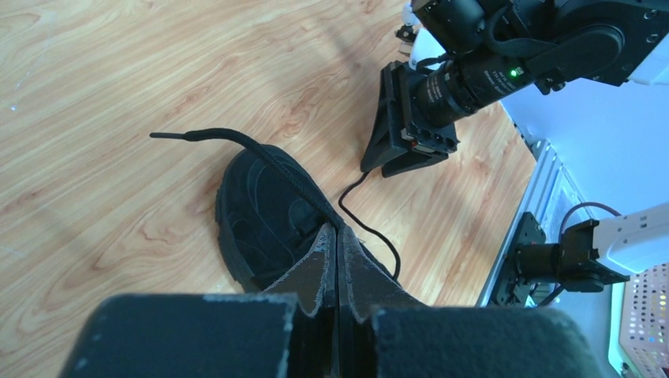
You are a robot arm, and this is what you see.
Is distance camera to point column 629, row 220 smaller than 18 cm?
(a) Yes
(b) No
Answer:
b
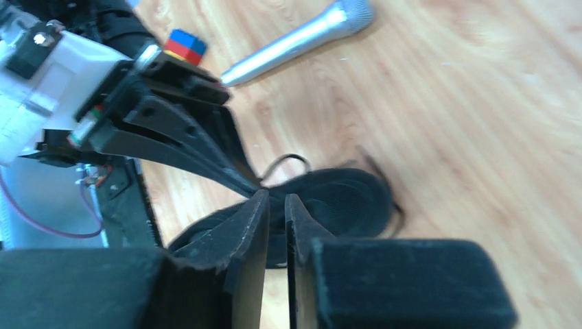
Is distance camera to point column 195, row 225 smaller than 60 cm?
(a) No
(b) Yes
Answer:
b
